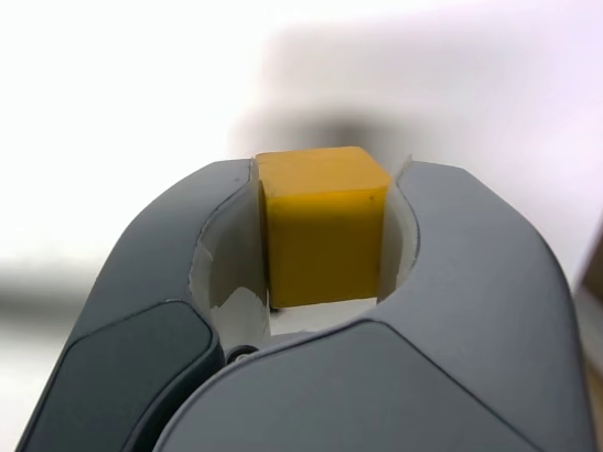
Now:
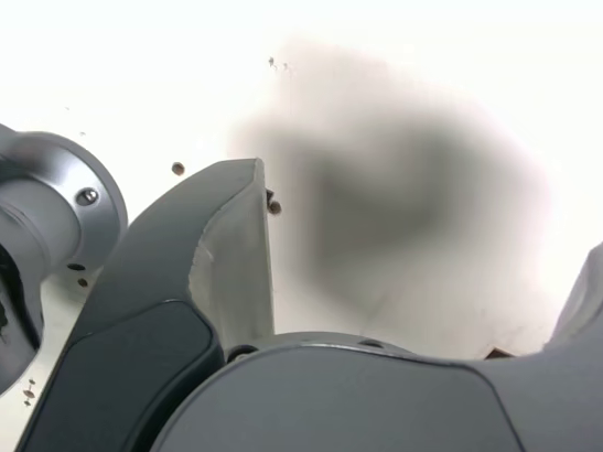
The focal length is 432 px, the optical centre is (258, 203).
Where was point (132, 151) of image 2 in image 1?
out of view
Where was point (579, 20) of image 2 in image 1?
out of view
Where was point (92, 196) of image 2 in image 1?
out of view
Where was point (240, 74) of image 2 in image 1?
out of view
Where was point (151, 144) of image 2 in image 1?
out of view
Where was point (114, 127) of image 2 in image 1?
out of view
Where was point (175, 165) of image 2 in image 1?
out of view
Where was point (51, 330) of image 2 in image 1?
out of view
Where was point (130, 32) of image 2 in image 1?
out of view
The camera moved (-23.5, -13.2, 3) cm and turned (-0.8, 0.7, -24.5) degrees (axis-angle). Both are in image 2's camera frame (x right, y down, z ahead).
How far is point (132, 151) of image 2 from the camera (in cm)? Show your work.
Same point in image 1: out of view, so can't triangulate
Depth by eye ≈ 26.8 cm
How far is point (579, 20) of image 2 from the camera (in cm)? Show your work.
Same point in image 1: out of view, so can't triangulate
Depth by eye ≈ 19.0 cm
